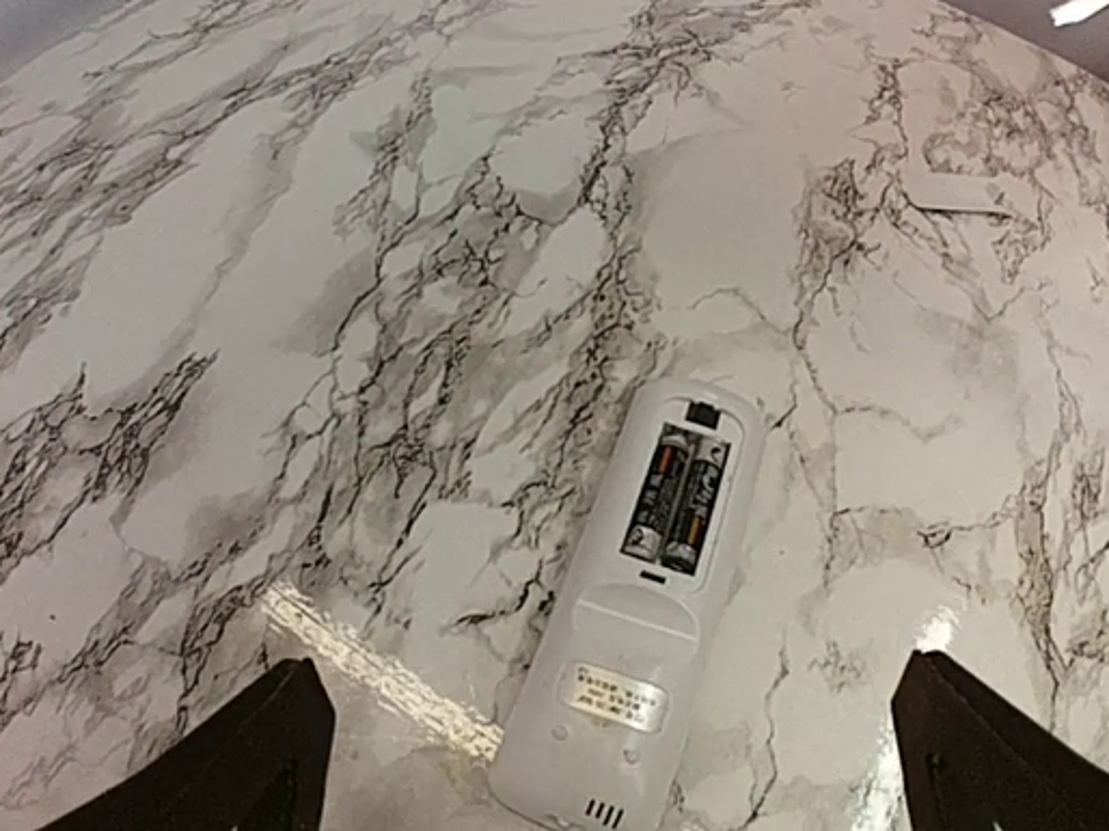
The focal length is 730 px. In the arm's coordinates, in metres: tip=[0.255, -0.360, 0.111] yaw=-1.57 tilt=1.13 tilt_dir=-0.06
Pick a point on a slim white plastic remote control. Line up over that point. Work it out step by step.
Slim white plastic remote control: at (587, 756)
Spot straight below the gripper: (575, 766)
Error right in the image ≈ 0.003 m
Error up in the image ≈ 0.003 m
Image right, in the arm's axes = (cos(yaw), sin(yaw)) = (cos(-1.57), sin(-1.57)) = (0.001, -1.000)
Image up, in the arm's axes = (-sin(yaw), cos(yaw)) = (1.000, 0.001)
Move = error right × image right + error up × image up = 0.003 × (0.001, -1.000) + 0.003 × (1.000, 0.001) = (0.003, -0.003) m
Target = tip + move = (0.255, -0.360) + (0.003, -0.003) = (0.258, -0.363) m
Distance to move = √(0.003² + (-0.003)²) = 0.004 m
Lined up already (within 0.02 m)? 0.004 < 0.02, so yes
